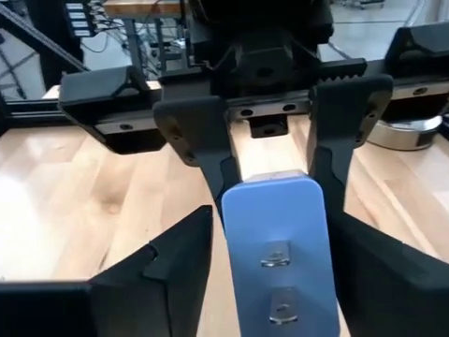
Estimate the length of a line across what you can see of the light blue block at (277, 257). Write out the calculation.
Actual size ~ 2.8 cm
Edges: (231, 264), (329, 251)
Size in pixels = sqrt((329 - 231)**2 + (264 - 251)**2) = 99 px
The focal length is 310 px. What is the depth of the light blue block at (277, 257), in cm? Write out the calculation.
Distance = focal length * actual size / size in pixels = 310 * 2.8 / 99 = 8.8 cm
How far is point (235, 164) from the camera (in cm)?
12.6
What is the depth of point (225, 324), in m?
0.249
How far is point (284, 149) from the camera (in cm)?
45.6
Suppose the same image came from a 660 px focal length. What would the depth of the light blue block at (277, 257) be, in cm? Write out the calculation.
Distance = focal length * actual size / size in pixels = 660 * 2.8 / 99 = 18.7 cm
